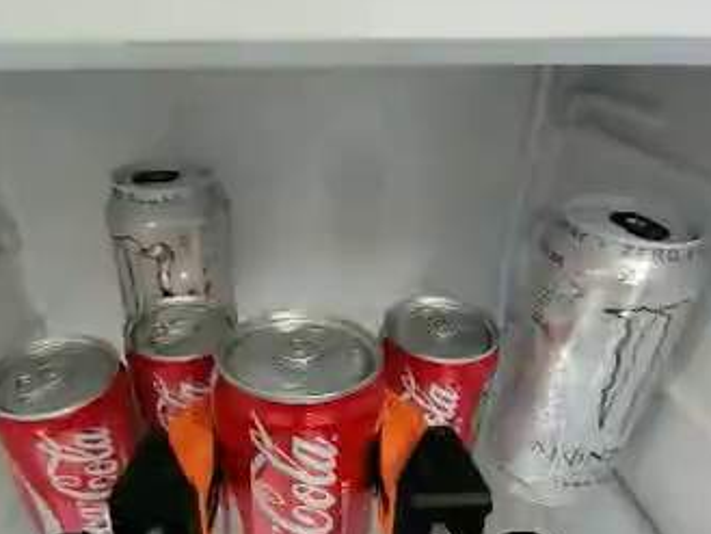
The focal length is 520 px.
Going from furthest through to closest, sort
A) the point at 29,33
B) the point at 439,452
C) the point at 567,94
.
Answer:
the point at 567,94 > the point at 439,452 > the point at 29,33

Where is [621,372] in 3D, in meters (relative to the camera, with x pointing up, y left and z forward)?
(-0.047, -0.114, 0.232)

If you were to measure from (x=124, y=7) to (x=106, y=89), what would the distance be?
11.05 inches

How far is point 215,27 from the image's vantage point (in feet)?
0.277

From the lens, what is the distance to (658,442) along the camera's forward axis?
274 millimetres

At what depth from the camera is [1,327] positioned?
1.065ft

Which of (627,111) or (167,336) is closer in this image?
(167,336)

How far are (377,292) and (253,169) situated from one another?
133mm

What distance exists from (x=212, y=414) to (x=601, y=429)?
0.185 meters

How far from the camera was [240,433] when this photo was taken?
144 mm

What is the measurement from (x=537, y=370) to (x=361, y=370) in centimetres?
13.2

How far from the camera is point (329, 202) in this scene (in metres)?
0.377

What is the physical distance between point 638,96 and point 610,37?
233mm

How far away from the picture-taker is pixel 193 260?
0.265m

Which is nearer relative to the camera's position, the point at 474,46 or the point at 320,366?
the point at 474,46

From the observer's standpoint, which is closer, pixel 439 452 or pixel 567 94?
pixel 439 452

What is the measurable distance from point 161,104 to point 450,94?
0.189 meters

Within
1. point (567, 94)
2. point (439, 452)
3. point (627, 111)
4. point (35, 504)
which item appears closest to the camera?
point (439, 452)

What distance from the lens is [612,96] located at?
31.8 cm

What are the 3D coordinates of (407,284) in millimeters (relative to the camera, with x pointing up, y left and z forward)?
(-15, -39, 411)

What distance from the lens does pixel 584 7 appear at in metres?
0.091

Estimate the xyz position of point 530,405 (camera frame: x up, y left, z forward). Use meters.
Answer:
(-0.070, -0.086, 0.262)

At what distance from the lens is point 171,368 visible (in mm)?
205
